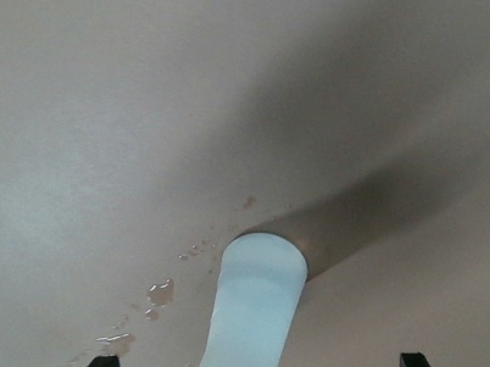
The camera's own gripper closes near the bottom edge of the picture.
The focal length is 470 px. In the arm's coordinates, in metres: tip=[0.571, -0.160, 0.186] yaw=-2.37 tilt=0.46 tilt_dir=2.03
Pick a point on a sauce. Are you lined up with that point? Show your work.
Sauce: pixel (243, 365)
Where the gripper would land: (315, 129)
Offset right in the picture ≈ -0.026 m
Offset up in the picture ≈ -0.086 m
Picture right, in the arm's axes = (cos(yaw), sin(yaw)) = (cos(-2.37), sin(-2.37)) = (-0.717, -0.697)
Picture up, in the arm's axes = (-sin(yaw), cos(yaw)) = (0.697, -0.717)
Move = offset right × picture right + offset up × picture up = -0.026 × (-0.717, -0.697) + (-0.086) × (0.697, -0.717) = (-0.041, 0.080) m
Target = tip + move = (0.571, -0.160) + (-0.041, 0.080) = (0.530, -0.080) m
Distance to move = √((-0.041)² + 0.080²) = 0.090 m
Lined up (within 0.02 m)? 0.090 ≥ 0.02, so no
